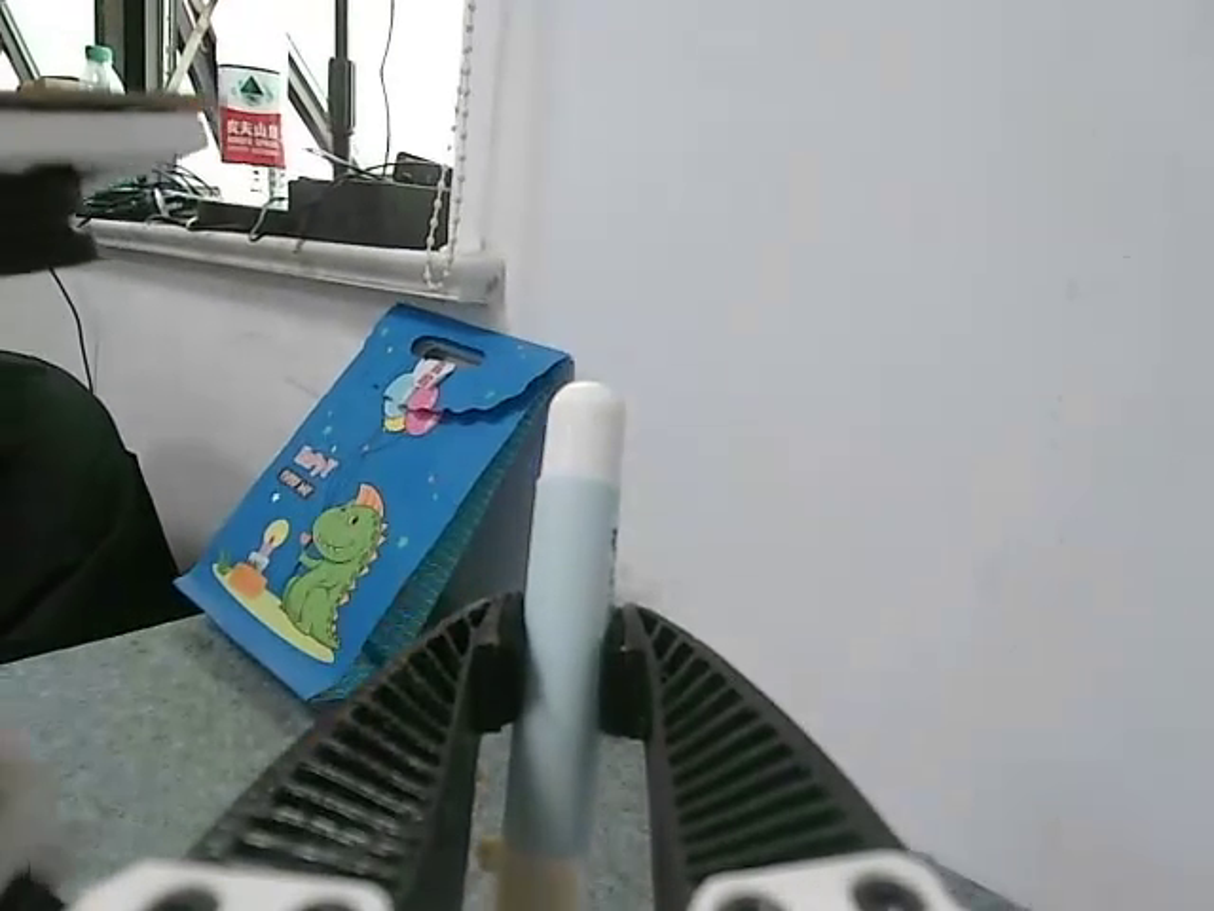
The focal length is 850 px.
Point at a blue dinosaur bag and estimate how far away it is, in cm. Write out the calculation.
Pixel: (327, 570)
Endpoints: (258, 658), (508, 336)
Apparent size = √((508 − 258)² + (658 − 336)²) = 408 px
True size ≈ 26.3 cm
Depth = focal length × true size ÷ apparent size = 850 × 26.3 ÷ 408 = 54.8 cm
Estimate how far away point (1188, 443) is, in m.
0.36
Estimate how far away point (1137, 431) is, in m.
0.37
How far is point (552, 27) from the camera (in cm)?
56.2
